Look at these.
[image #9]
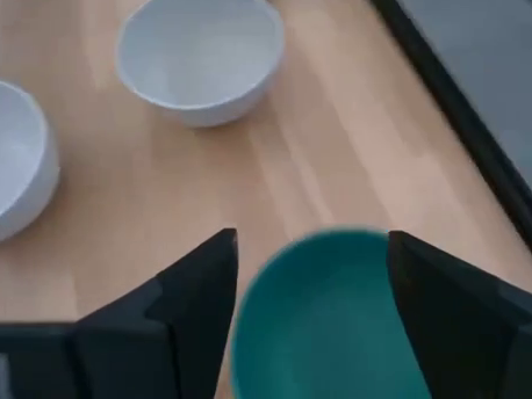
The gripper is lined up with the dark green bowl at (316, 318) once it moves 0.9 inches to the right and 5.4 inches down.
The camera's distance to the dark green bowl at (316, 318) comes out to 11.2 inches.
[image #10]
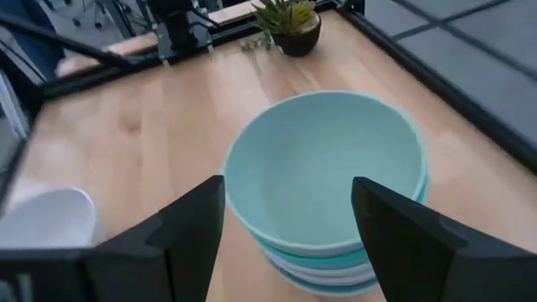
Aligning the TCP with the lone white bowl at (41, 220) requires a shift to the left.
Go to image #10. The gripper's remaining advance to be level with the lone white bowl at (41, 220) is 8.5 inches.
